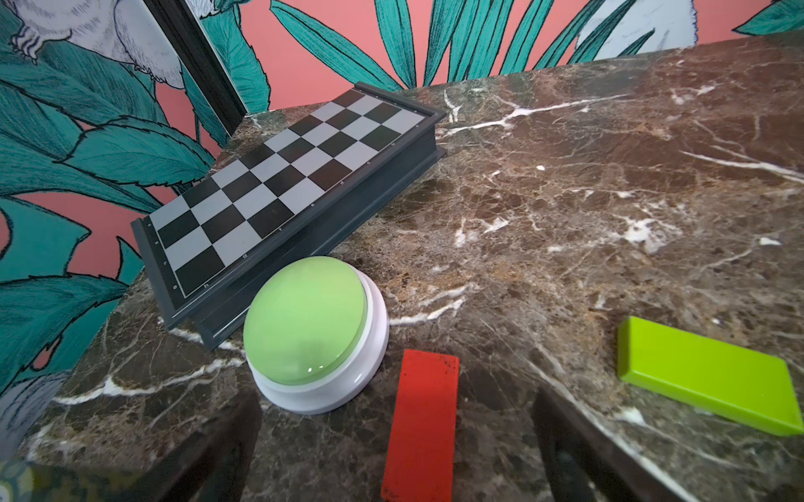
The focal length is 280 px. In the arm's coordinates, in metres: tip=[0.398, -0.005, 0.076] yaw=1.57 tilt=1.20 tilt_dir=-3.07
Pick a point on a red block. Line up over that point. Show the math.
Red block: at (417, 478)
Where the gripper would land: (413, 431)
Gap right in the image ≈ 0.001 m
Gap up in the image ≈ -0.016 m
Image right, in the arm's axes = (cos(yaw), sin(yaw)) = (cos(1.57), sin(1.57)) = (0.001, 1.000)
Image up, in the arm's axes = (-sin(yaw), cos(yaw)) = (-1.000, 0.001)
Move = gap right × image right + gap up × image up = 0.001 × (0.001, 1.000) + (-0.016) × (-1.000, 0.001) = (0.016, 0.001) m
Target = tip + move = (0.398, -0.005) + (0.016, 0.001) = (0.414, -0.004) m
Length of the move = √(0.016² + 0.001²) = 0.016 m
Already lined up (within 0.02 m)? 0.016 < 0.02, so yes
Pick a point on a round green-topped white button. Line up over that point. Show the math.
Round green-topped white button: at (305, 319)
Where the gripper would land: (413, 431)
Gap right in the image ≈ -0.056 m
Gap up in the image ≈ 0.049 m
Image right, in the arm's axes = (cos(yaw), sin(yaw)) = (cos(1.57), sin(1.57)) = (0.001, 1.000)
Image up, in the arm's axes = (-sin(yaw), cos(yaw)) = (-1.000, 0.001)
Move = gap right × image right + gap up × image up = -0.056 × (0.001, 1.000) + 0.049 × (-1.000, 0.001) = (-0.049, -0.056) m
Target = tip + move = (0.398, -0.005) + (-0.049, -0.056) = (0.349, -0.061) m
Length of the move = √((-0.049)² + (-0.056)²) = 0.074 m
Already lined up (within 0.02 m)? 0.074 ≥ 0.02, so no
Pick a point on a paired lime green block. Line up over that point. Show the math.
Paired lime green block: at (716, 379)
Where the gripper would land: (413, 431)
Gap right in the image ≈ 0.135 m
Gap up in the image ≈ 0.015 m
Image right, in the arm's axes = (cos(yaw), sin(yaw)) = (cos(1.57), sin(1.57)) = (0.001, 1.000)
Image up, in the arm's axes = (-sin(yaw), cos(yaw)) = (-1.000, 0.001)
Move = gap right × image right + gap up × image up = 0.135 × (0.001, 1.000) + 0.015 × (-1.000, 0.001) = (-0.015, 0.135) m
Target = tip + move = (0.398, -0.005) + (-0.015, 0.135) = (0.383, 0.130) m
Length of the move = √((-0.015)² + 0.135²) = 0.136 m
Already lined up (within 0.02 m)? 0.136 ≥ 0.02, so no
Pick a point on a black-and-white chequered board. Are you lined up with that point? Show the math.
Black-and-white chequered board: at (210, 225)
Where the gripper would land: (413, 431)
Gap right in the image ≈ -0.144 m
Gap up in the image ≈ 0.124 m
Image right, in the arm's axes = (cos(yaw), sin(yaw)) = (cos(1.57), sin(1.57)) = (0.001, 1.000)
Image up, in the arm's axes = (-sin(yaw), cos(yaw)) = (-1.000, 0.001)
Move = gap right × image right + gap up × image up = -0.144 × (0.001, 1.000) + 0.124 × (-1.000, 0.001) = (-0.124, -0.144) m
Target = tip + move = (0.398, -0.005) + (-0.124, -0.144) = (0.274, -0.149) m
Length of the move = √((-0.124)² + (-0.144)²) = 0.190 m
Lined up (within 0.02 m)? 0.190 ≥ 0.02, so no
